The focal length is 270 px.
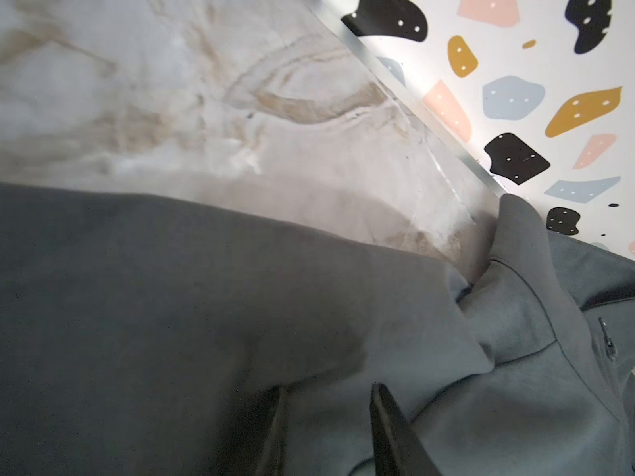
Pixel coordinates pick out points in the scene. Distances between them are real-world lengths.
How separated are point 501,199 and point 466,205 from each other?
0.89 inches

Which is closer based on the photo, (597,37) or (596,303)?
(597,37)

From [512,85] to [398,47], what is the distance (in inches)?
3.20

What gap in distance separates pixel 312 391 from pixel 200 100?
11.0 cm

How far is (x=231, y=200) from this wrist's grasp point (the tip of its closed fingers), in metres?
0.079

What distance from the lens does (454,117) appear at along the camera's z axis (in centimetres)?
21.1

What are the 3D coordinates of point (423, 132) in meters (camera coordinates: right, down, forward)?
(0.068, -0.063, 0.172)

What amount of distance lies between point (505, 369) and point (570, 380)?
45 millimetres

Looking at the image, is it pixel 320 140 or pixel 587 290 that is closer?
pixel 320 140

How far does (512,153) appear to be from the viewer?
221 mm

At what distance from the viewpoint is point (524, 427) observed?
0.394ft

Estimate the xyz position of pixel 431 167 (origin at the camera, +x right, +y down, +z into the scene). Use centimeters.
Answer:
(7.3, -4.1, 16.9)

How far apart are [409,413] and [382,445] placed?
0.043 meters

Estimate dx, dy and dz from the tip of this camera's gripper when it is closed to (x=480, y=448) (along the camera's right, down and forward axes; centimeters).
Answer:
(6.9, 3.1, 1.9)

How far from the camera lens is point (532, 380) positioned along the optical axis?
0.132 metres

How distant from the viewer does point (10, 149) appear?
3.12 inches

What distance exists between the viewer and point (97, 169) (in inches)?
3.45

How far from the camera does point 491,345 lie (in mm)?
129

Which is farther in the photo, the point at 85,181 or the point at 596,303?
the point at 596,303

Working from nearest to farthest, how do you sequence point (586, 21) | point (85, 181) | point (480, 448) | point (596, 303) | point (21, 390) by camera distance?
point (21, 390) → point (85, 181) → point (480, 448) → point (586, 21) → point (596, 303)

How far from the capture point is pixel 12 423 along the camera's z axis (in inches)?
2.48

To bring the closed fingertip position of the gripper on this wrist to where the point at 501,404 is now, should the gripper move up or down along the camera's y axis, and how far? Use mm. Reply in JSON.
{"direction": "down", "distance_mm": 21}

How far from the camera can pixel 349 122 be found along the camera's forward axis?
0.144 m

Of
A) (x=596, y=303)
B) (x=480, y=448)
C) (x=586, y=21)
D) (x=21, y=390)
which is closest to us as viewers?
(x=21, y=390)

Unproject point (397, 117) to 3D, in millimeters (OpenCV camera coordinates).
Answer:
(49, -68, 163)

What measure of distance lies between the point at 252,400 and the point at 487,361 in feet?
0.367

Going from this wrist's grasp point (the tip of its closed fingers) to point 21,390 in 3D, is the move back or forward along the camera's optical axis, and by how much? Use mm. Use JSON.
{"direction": "back", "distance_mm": 27}
